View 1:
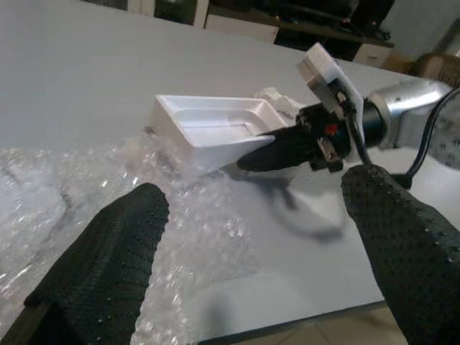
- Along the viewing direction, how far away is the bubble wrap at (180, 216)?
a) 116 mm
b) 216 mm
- b
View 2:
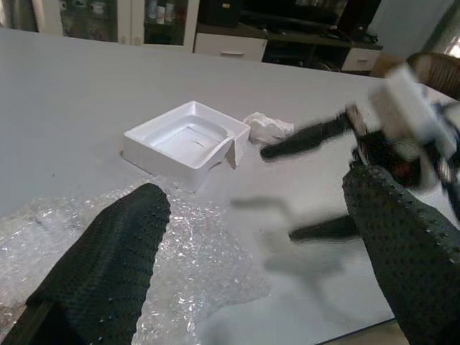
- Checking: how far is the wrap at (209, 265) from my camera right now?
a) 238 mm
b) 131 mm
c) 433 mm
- a
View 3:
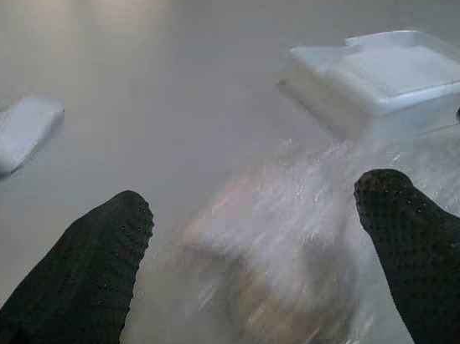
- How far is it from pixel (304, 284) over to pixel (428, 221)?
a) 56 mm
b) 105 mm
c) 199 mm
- a
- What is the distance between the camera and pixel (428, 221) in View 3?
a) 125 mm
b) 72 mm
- b
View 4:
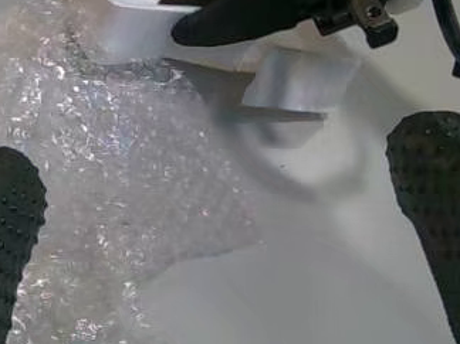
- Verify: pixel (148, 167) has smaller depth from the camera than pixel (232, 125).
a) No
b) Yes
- b
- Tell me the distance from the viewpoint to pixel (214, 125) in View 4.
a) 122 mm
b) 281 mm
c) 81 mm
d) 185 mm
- b
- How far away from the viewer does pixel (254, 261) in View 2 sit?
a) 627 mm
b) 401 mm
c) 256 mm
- c
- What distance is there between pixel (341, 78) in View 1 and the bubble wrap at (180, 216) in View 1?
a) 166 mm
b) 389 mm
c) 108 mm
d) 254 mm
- a
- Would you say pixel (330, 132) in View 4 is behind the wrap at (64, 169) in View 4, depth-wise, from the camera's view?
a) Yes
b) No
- a
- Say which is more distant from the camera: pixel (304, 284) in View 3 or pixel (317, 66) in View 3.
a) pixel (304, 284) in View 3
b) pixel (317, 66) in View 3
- b
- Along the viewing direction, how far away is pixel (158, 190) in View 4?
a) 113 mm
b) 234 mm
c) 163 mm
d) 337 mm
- b
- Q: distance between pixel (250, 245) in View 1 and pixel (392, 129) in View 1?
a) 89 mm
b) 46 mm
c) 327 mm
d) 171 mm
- d
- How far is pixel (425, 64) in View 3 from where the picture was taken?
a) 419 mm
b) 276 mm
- b
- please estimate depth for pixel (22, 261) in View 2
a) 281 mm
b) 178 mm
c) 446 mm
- b
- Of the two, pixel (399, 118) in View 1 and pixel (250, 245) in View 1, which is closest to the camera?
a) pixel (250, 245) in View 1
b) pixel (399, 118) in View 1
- a
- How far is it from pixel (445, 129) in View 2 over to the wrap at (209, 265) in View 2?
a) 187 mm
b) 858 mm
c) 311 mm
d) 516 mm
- a
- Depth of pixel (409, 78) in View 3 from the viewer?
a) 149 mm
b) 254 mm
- b
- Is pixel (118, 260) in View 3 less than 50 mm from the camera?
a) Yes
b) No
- b
